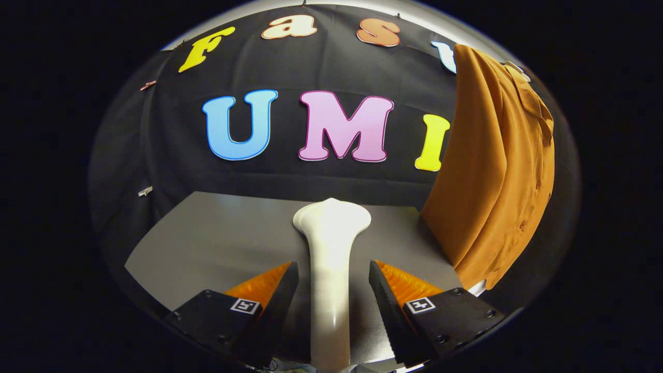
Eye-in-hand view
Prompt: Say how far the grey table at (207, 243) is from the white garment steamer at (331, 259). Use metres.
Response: 0.199

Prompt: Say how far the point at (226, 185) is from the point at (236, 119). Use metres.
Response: 0.315

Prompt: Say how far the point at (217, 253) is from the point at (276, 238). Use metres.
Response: 0.098

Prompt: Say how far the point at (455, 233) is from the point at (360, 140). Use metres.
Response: 0.531

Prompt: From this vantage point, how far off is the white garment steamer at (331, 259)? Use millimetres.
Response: 164

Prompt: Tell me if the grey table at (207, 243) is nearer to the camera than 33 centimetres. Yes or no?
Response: Yes

